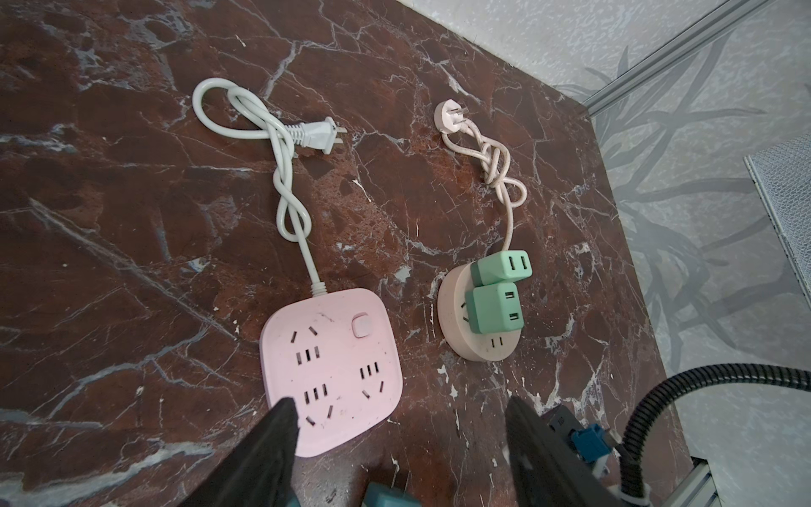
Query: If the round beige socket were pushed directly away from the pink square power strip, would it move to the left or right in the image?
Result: right
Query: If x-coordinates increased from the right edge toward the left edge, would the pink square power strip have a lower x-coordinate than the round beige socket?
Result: no
